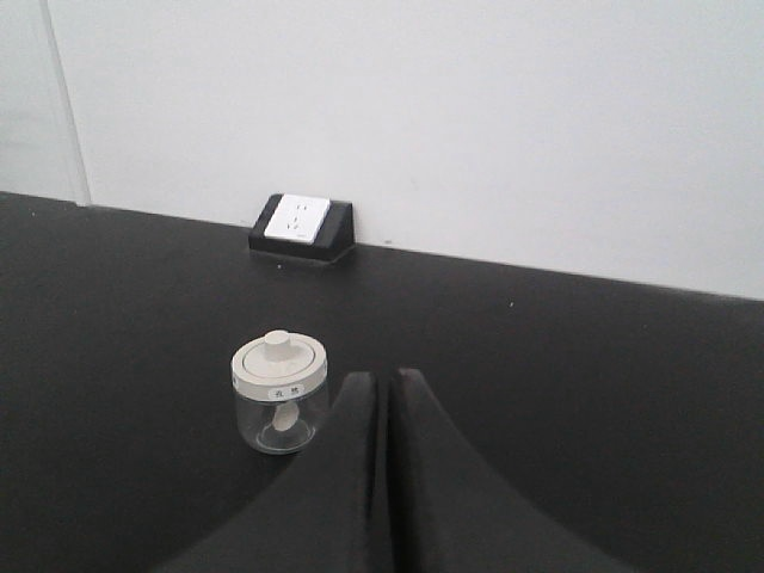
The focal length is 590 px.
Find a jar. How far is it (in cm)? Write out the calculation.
Location: (277, 369)
Endpoints: (277, 331), (283, 452)
Span in the image = √((283 - 277)² + (452 - 331)²) = 121 px
Physical span ≈ 10.5 cm
Distance from the camera = focal length · physical span / span in the image = 590 · 10.5 / 121 = 51.2 cm
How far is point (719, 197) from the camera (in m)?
0.733
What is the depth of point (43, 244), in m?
0.963
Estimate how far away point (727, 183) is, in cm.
72.3
